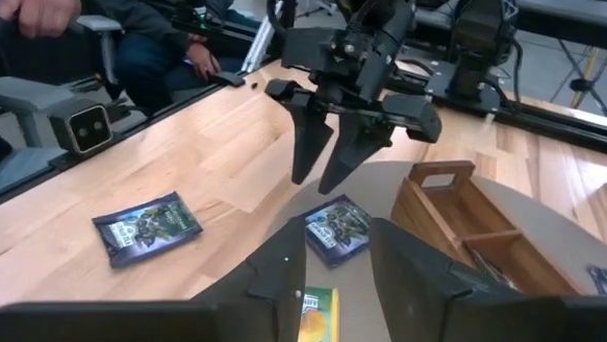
[request] If you measured from the camera, would pixel (x=547, y=240) or pixel (x=201, y=113) be closer?
[reply] pixel (x=547, y=240)
[request] Seen from the camera, which is farther off, pixel (x=380, y=274) or pixel (x=515, y=247)?
[reply] pixel (x=515, y=247)
[request] Is pixel (x=318, y=103) nearer to the camera than pixel (x=443, y=52), or the other way round?
[reply] pixel (x=318, y=103)
[request] From the camera, how far is pixel (x=329, y=196), in millimeters?
[reply] 363 mm
[request] Report the point-to-point distance between pixel (x=380, y=274) and pixel (x=443, y=52). Give it in millimeters.
[reply] 972 mm
